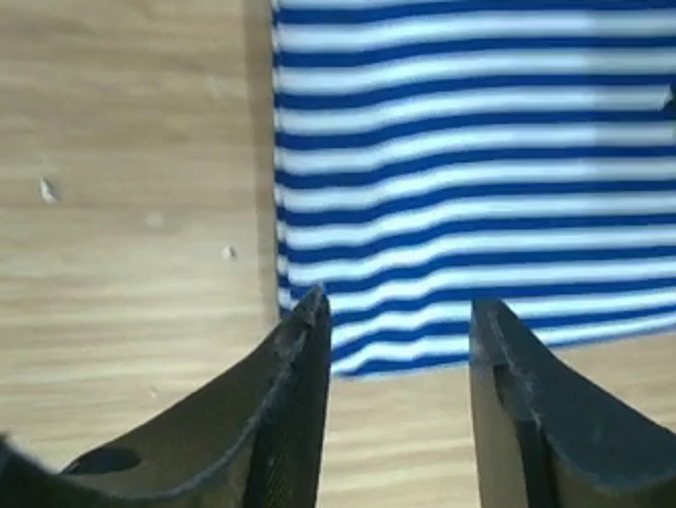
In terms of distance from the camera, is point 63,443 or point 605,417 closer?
point 605,417

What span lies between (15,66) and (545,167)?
5.32 inches

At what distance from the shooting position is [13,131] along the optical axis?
188 mm

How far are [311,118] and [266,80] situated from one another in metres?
0.015

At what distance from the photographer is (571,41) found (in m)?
0.206

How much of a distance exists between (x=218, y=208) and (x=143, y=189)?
0.061ft

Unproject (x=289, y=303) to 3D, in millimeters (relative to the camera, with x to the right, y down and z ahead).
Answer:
(-13, 13, 218)

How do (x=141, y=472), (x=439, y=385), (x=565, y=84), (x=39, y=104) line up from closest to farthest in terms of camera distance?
(x=141, y=472) < (x=39, y=104) < (x=565, y=84) < (x=439, y=385)

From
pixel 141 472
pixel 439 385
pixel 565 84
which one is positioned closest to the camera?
pixel 141 472

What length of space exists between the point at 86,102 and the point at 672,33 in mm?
154

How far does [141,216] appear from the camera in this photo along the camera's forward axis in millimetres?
202

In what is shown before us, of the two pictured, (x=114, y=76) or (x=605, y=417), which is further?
(x=114, y=76)

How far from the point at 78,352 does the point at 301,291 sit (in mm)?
58

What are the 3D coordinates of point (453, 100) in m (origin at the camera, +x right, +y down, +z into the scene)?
(0.030, -0.040, 0.205)

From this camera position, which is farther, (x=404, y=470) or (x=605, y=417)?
(x=404, y=470)

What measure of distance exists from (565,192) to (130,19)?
12.3 centimetres

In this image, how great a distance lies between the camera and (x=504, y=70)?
205 millimetres

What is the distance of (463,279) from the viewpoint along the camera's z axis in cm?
22.5

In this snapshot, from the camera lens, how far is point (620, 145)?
0.718ft

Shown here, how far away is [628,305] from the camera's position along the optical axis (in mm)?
241

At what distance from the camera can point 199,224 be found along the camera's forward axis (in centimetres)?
20.6

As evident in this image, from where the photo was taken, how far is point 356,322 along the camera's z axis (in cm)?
22.0

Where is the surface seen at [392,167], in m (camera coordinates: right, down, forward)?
(0.014, -0.022, 0.206)
